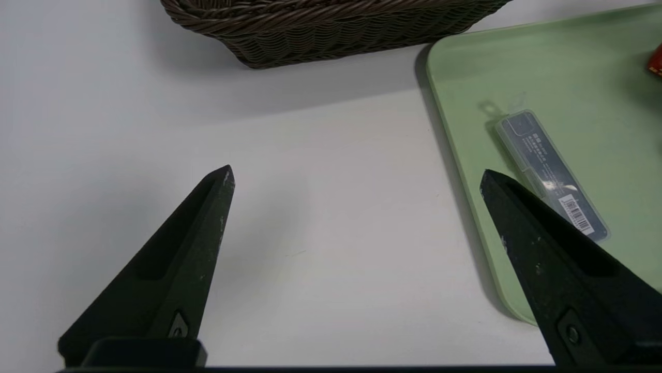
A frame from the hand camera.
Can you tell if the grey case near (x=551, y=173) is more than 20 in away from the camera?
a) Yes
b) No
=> b)
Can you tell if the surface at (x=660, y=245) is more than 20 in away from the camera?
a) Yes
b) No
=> b)
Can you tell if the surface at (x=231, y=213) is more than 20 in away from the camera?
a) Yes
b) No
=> b)
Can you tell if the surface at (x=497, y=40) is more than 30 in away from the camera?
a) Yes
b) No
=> b)
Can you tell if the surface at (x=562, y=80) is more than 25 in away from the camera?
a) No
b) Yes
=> a)
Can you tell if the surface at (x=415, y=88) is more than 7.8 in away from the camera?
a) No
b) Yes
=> b)
